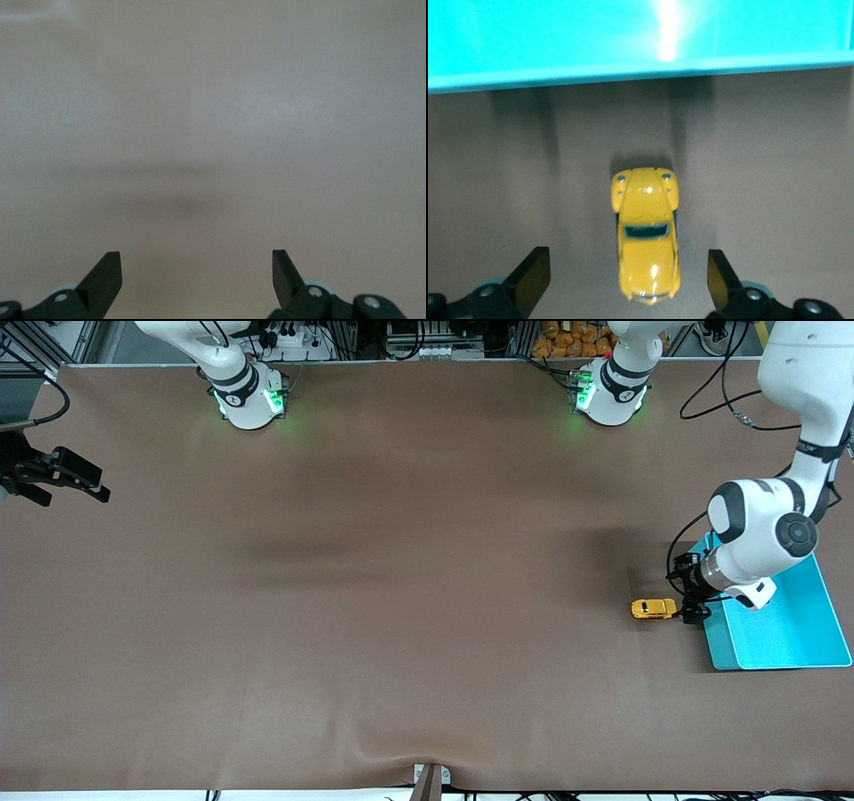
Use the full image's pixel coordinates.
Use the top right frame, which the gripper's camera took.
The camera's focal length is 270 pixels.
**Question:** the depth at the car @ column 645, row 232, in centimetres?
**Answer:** 17.0 centimetres

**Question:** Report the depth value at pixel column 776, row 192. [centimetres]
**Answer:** 21.0 centimetres

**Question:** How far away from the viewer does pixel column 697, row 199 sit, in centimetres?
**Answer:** 21.1 centimetres

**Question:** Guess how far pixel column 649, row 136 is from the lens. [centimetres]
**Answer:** 20.1 centimetres

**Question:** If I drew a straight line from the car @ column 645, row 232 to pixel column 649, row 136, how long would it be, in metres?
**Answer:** 0.071 metres

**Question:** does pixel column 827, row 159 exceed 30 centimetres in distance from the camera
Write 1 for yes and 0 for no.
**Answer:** 0

